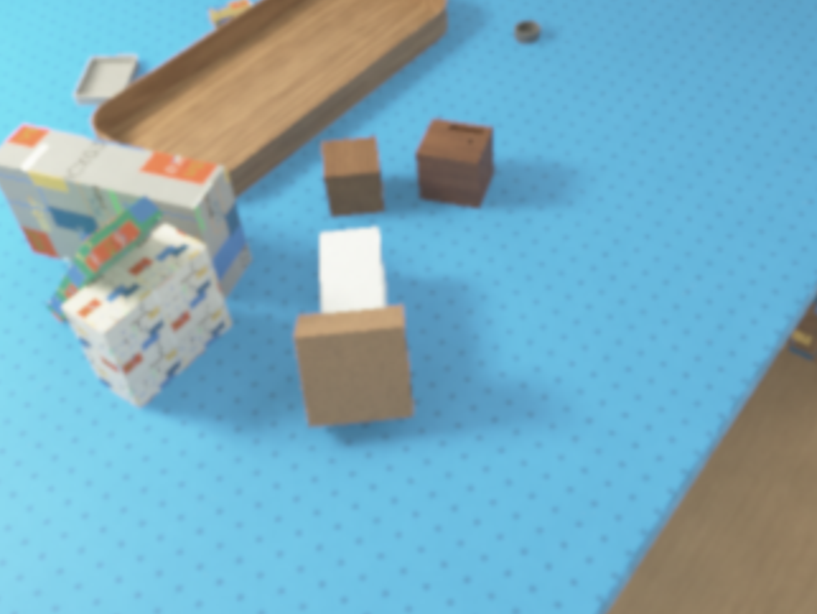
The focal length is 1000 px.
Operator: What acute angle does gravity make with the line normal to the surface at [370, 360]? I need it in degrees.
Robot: 65 degrees
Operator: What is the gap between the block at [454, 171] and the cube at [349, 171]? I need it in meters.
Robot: 0.035 meters
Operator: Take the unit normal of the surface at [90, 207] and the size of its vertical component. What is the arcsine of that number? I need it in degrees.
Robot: 0 degrees
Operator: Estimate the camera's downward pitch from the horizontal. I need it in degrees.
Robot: 48 degrees
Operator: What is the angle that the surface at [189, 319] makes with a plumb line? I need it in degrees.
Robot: 0 degrees
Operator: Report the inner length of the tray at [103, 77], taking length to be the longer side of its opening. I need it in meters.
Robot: 0.074 meters
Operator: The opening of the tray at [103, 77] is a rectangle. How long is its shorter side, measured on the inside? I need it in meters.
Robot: 0.052 meters
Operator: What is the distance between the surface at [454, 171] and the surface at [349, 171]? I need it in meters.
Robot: 0.097 meters
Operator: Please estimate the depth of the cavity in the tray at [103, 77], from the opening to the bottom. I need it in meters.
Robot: 0.010 meters
